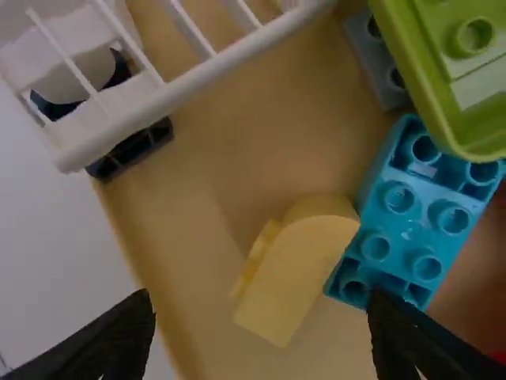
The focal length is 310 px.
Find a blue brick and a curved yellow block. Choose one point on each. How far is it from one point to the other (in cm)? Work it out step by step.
Blue brick: at (418, 214), depth ~ 9.7 cm
Curved yellow block: at (294, 273), depth ~ 9.7 cm
Offset in the image plane ~ 4.3 cm
Depth offset = 9.7 - 9.7 = 0.0 cm
Total distance = sqrt(offset in the image plane**2 + depth offset**2) = sqrt(4.3**2 + 0.0**2) = 4.3 cm
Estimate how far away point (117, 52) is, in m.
0.090
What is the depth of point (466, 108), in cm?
7.1
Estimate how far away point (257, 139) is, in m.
0.120
